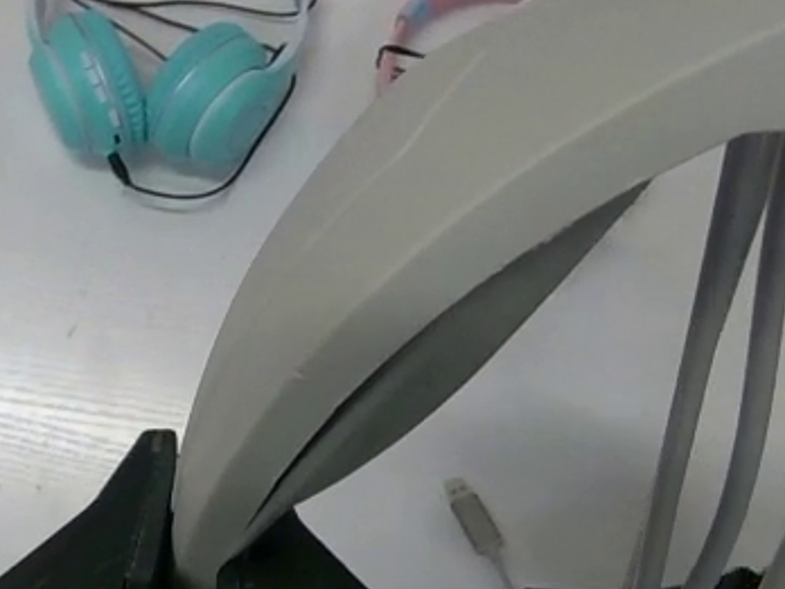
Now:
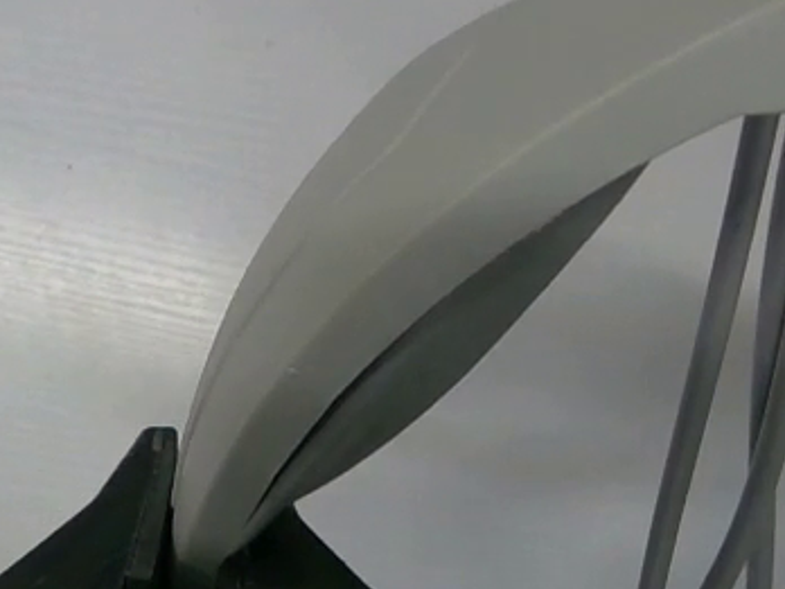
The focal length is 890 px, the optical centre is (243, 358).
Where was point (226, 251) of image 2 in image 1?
hidden
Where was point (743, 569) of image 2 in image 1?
out of view
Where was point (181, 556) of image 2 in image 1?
on the gripper
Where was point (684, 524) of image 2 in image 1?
out of view
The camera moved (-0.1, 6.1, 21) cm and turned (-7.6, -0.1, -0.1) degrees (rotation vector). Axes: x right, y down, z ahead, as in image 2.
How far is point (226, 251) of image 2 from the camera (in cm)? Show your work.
Match in image 1: hidden, so can't triangulate
Depth ≈ 34.0 cm
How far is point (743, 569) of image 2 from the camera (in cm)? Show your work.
Match in image 1: out of view, so can't triangulate
Depth ≈ 34.4 cm
